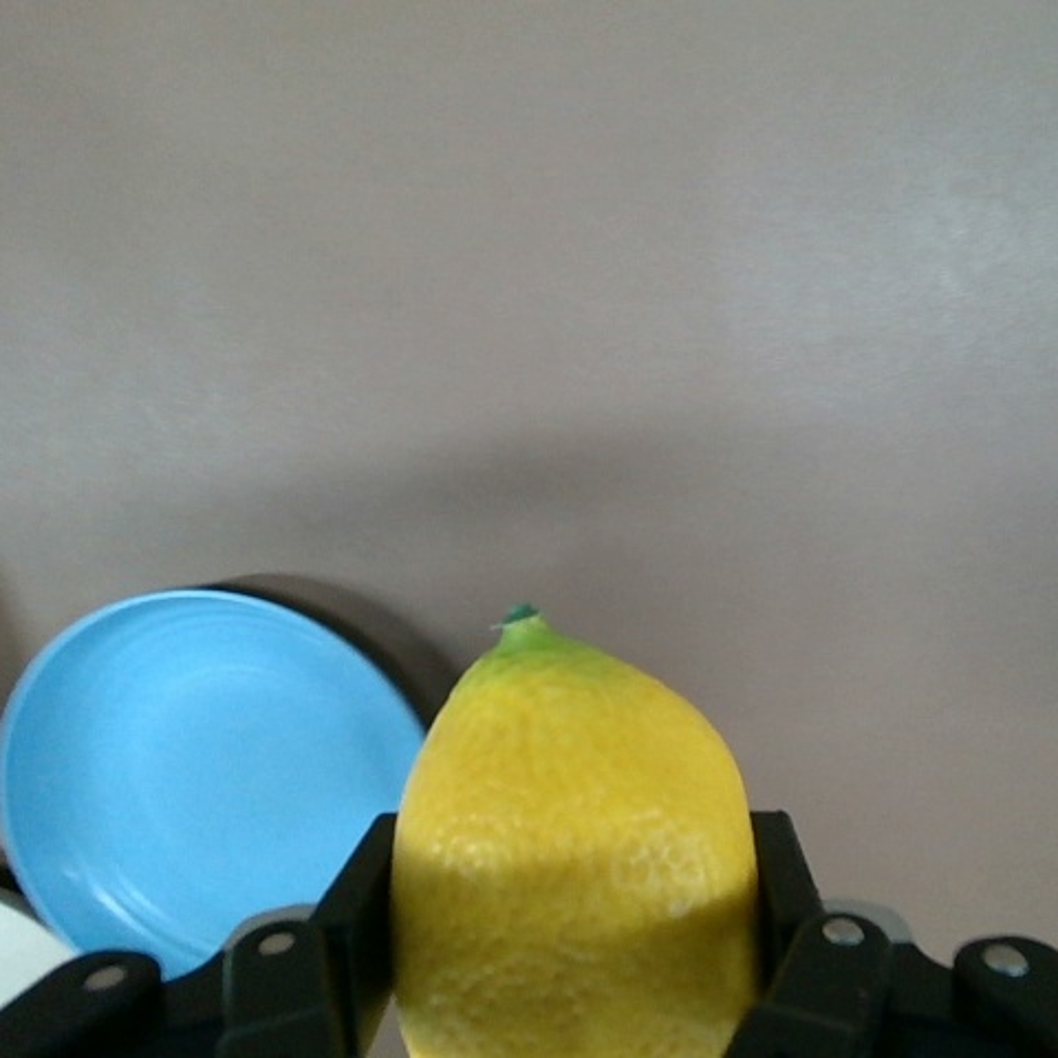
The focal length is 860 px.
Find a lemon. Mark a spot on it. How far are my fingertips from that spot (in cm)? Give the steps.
Where the fingertips would meet: pixel (583, 843), depth: about 16.4 cm
Lemon: pixel (574, 882), depth: about 11.3 cm
Forward = object depth - fingertip depth = 11.3 - 16.4 = -5.1 cm
Right of the fingertips: about 0.2 cm
Down from the fingertips: about -1.3 cm
Distance = sqrt(forward^2 + right^2 + down^2) = sqrt((-5.1)^2 + 0.2^2 + (-1.3)^2) = 5.3 cm
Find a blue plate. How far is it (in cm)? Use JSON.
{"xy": [201, 750], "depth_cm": 37.2}
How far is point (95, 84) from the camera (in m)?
0.33
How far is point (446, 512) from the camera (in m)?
0.35
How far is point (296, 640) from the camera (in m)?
0.35
